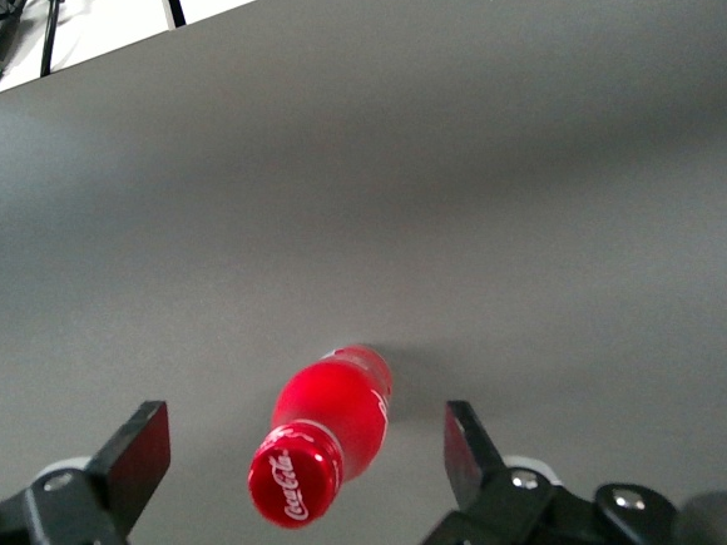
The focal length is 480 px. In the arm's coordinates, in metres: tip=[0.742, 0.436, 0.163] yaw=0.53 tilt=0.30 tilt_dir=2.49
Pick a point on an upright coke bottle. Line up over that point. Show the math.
Upright coke bottle: at (334, 429)
Spot straight below the gripper: (319, 392)
Error right in the picture ≈ 0.007 m
Error up in the picture ≈ -0.010 m
Picture right, in the arm's axes = (cos(yaw), sin(yaw)) = (cos(0.53), sin(0.53)) = (0.863, 0.506)
Picture up, in the arm's axes = (-sin(yaw), cos(yaw)) = (-0.506, 0.863)
Move = error right × picture right + error up × picture up = 0.007 × (0.863, 0.506) + (-0.010) × (-0.506, 0.863) = (0.011, -0.005) m
New position = tip + move = (0.742, 0.436) + (0.011, -0.005) = (0.753, 0.431) m
Length of the move = √(0.011² + (-0.005)²) = 0.012 m
Lined up already (within 0.02 m)? 0.012 < 0.02, so yes
